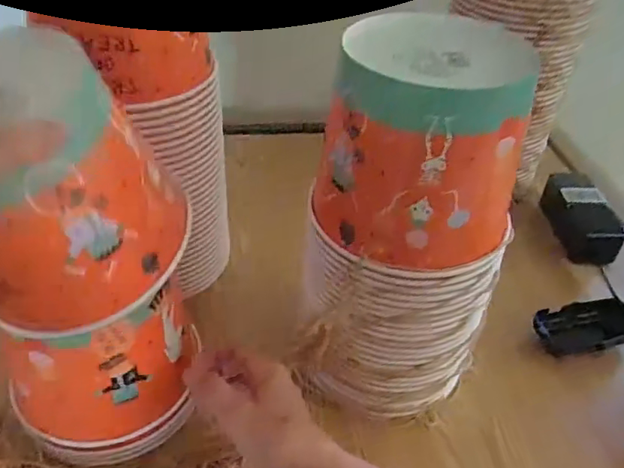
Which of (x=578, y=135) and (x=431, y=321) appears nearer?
(x=431, y=321)

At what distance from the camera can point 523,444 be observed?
493 mm

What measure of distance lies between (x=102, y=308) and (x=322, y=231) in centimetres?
16.8

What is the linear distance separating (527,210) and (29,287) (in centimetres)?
62.5

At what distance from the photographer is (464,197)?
14.33 inches

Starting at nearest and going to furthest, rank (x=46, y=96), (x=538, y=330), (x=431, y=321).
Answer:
(x=46, y=96), (x=431, y=321), (x=538, y=330)

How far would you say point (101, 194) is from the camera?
1.044 ft

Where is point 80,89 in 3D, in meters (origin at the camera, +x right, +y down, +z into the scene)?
(-0.128, -0.080, 0.303)

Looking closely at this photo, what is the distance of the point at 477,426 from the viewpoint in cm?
49.4

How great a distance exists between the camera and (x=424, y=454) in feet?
1.546

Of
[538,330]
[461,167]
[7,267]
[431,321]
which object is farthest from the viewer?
[538,330]

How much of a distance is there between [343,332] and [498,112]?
0.691 ft

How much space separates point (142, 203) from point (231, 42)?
2.179 ft

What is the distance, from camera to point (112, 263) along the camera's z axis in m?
0.339

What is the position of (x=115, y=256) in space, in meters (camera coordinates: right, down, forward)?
(-0.122, 0.014, 0.338)

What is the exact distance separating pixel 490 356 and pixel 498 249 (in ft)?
0.573

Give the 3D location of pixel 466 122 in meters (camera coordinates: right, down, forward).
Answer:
(0.093, -0.067, 0.334)

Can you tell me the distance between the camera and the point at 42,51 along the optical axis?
0.920ft

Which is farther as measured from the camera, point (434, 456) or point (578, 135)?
point (578, 135)

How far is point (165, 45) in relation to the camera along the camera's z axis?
44.8 cm

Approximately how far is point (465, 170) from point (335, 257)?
11.8 cm

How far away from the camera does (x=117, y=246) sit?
33.6cm

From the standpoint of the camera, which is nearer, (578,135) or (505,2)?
(505,2)
